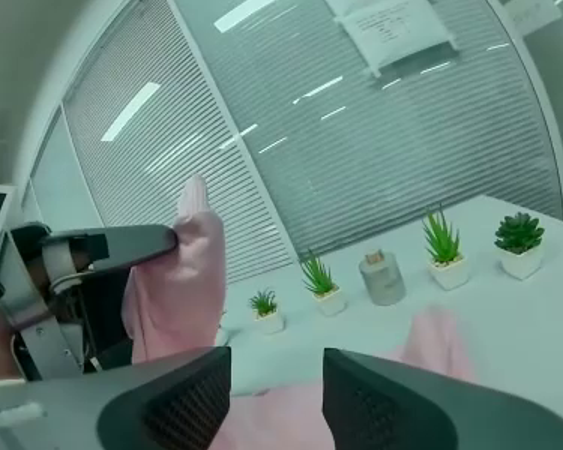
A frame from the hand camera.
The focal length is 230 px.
[request] Point (472, 182) or point (83, 108), which one's closer?
[reply] In the comparison between point (83, 108) and point (472, 182), the closer to the camera is point (472, 182).
[request] Point (239, 50) or point (111, 131), which one's closer?
[reply] In the comparison between point (111, 131) and point (239, 50), the closer to the camera is point (239, 50).
[request] Point (329, 129) or point (122, 74), which one's closer?
[reply] In the comparison between point (122, 74) and point (329, 129), the closer to the camera is point (329, 129).
[request] What's the length of the vector from point (472, 182) to point (347, 47)?
[reply] The segment joining point (472, 182) and point (347, 47) has a length of 62.0 centimetres.
[request] What's the spatial distance between point (122, 74) and point (329, 129)?
[reply] The distance from point (122, 74) to point (329, 129) is 112.2 centimetres.
[request] Estimate the camera's range to point (347, 47).
[reply] From where the picture was taken, point (347, 47) is about 66.0 centimetres away.
